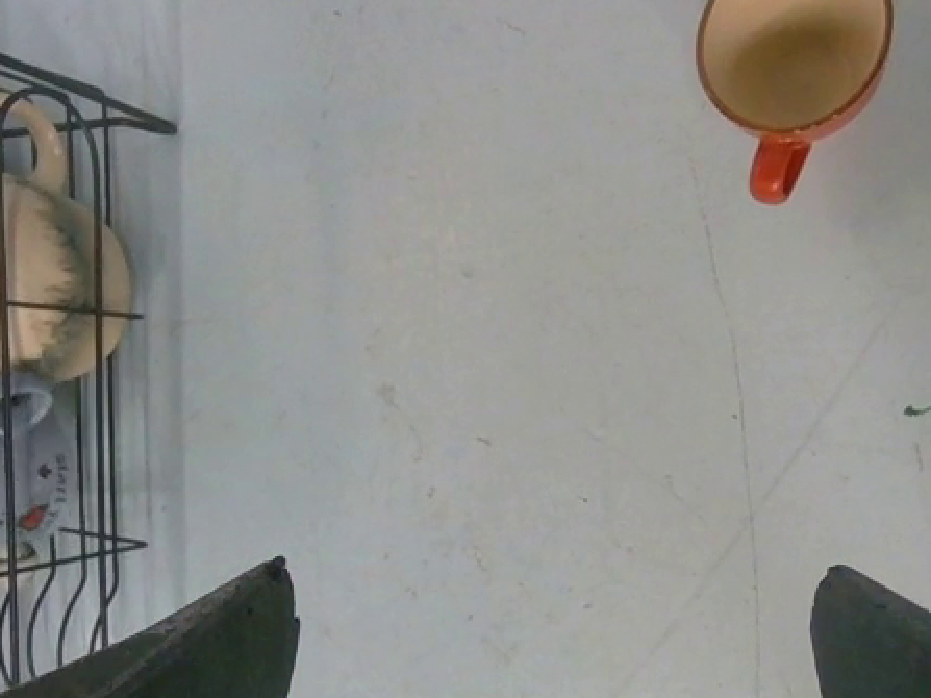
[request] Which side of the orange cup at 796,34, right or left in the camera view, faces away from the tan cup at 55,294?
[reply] Right
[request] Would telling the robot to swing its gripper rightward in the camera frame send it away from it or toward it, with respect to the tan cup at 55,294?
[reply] Away from it
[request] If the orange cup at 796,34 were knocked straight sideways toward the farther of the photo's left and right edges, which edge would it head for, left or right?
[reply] Left
